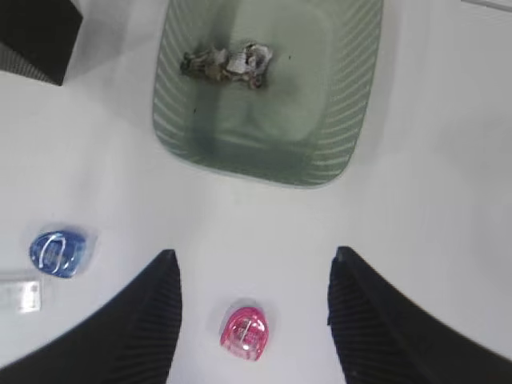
* **sideways alignment to the basket @ (344, 136) (mm; count right as positive):** +75
* **the pink pencil sharpener @ (246, 333) distance from lens (mm):** 336
* **TCP approach distance the basket @ (344, 136) (mm):** 191
* **Tool tip up/down in camera frame to the pink pencil sharpener @ (246, 333):** down
* **the pink pencil sharpener @ (246, 333) left/right from fingers (mm; use signs: + is right):** -4
